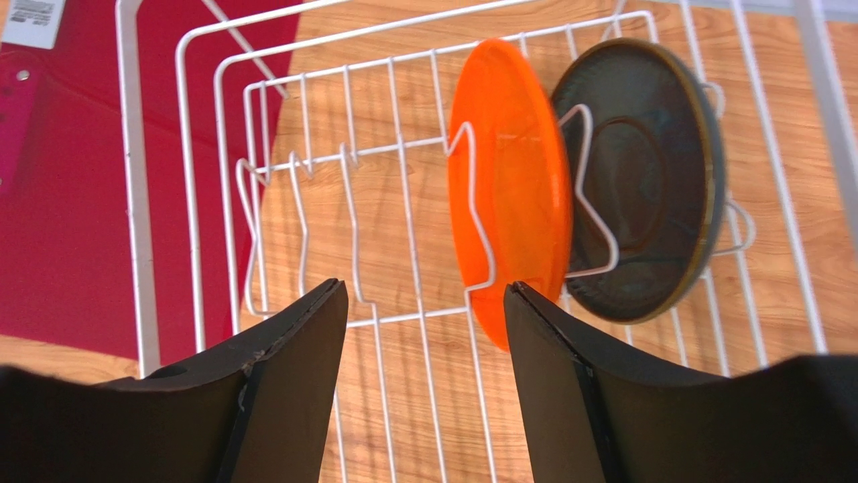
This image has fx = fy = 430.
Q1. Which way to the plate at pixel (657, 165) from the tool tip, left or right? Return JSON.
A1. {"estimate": "right"}

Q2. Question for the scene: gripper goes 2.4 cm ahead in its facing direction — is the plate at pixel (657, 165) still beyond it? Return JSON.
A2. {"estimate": true}

